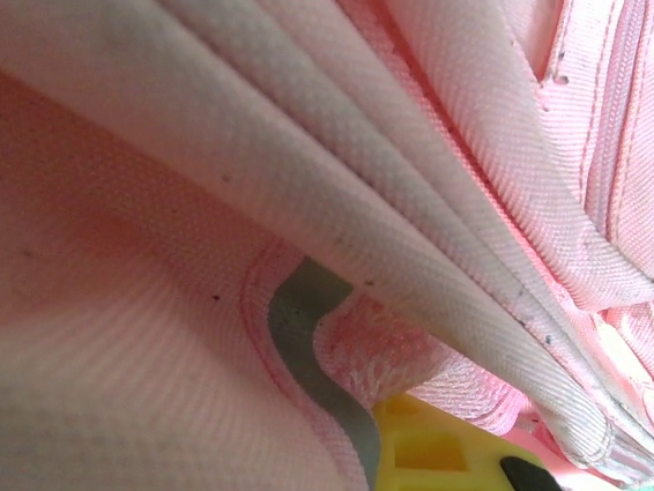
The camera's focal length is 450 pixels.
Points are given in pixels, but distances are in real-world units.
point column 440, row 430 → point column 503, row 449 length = 0.010 meters
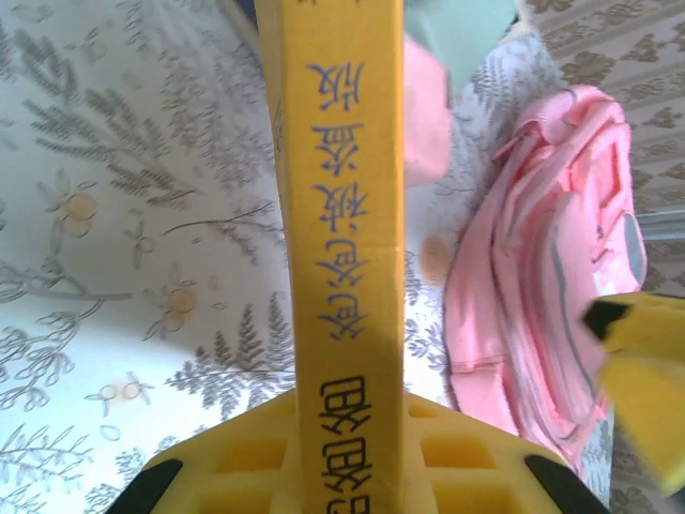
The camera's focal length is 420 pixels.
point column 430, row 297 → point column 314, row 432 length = 0.295 meters
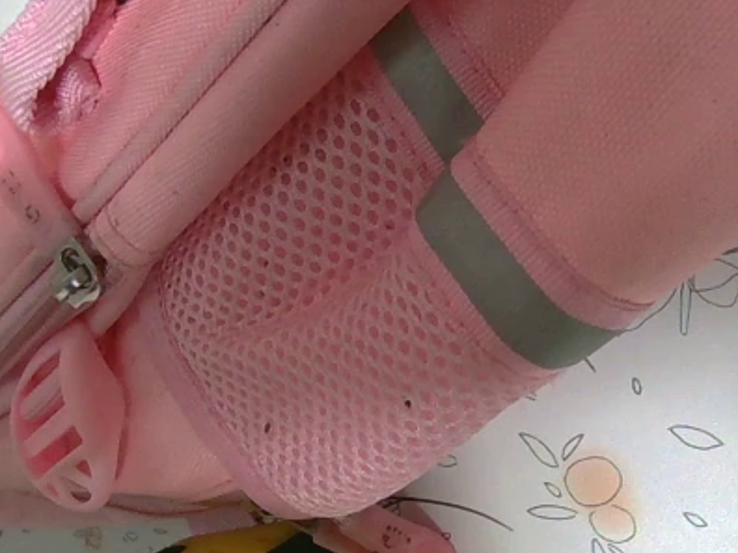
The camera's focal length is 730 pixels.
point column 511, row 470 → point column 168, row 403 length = 0.076 meters
